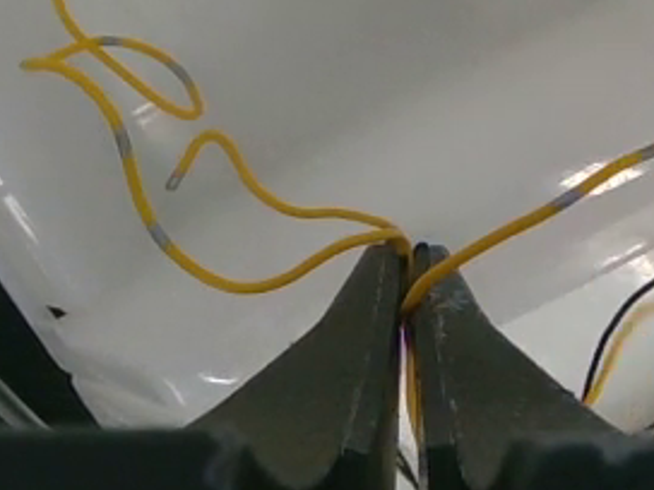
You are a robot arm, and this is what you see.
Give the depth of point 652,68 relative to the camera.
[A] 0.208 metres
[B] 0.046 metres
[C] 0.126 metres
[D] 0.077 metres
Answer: A
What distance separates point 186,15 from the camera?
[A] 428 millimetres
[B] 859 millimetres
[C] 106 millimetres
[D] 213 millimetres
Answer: D
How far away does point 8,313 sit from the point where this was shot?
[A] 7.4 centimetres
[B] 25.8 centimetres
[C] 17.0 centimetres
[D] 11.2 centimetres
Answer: B
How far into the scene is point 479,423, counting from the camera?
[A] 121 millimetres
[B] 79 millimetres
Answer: B
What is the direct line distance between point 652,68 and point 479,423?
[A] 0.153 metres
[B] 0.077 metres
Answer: A
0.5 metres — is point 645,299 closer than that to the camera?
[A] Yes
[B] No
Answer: A
